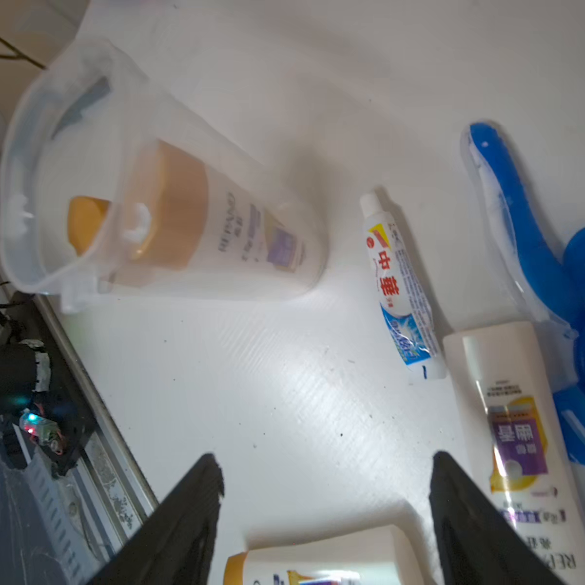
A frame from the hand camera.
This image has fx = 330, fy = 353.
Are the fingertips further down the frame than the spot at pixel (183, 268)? Yes.
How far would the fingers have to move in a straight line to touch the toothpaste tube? 10.5 cm.
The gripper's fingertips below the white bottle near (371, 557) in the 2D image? No.
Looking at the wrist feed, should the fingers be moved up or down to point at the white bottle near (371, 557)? Down.
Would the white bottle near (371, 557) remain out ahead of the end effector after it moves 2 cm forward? Yes.
